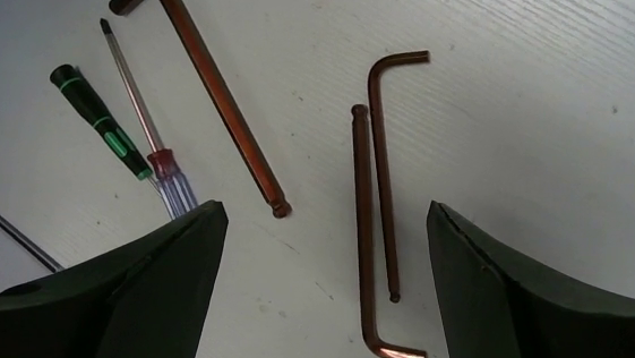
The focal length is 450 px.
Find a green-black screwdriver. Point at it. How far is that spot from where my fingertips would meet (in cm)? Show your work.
Where the fingertips would meet: at (325, 212), depth ≈ 14.9 cm
Green-black screwdriver: at (66, 77), depth ≈ 31.1 cm
Forward = object depth - fingertip depth = 31.1 - 14.9 = 16.2 cm
Right of the fingertips ≈ -19.1 cm
Down from the fingertips ≈ -7.7 cm
Straight-line distance = sqrt(forward^2 + right^2 + down^2) = sqrt(16.2^2 + (-19.1)^2 + (-7.7)^2) = 26.2 cm
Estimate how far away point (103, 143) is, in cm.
33.0
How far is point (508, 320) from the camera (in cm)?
7.7
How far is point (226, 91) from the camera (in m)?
0.28
